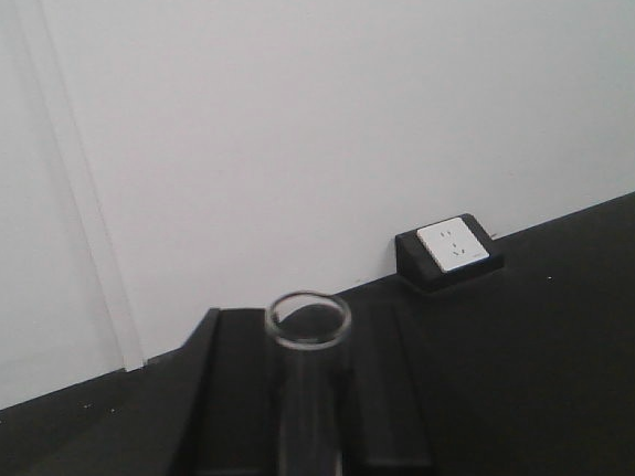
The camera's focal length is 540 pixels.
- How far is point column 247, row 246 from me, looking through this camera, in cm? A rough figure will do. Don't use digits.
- eighty-one centimetres
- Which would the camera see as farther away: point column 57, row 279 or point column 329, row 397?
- point column 57, row 279
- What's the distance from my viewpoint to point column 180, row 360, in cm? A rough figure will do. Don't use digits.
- ten centimetres
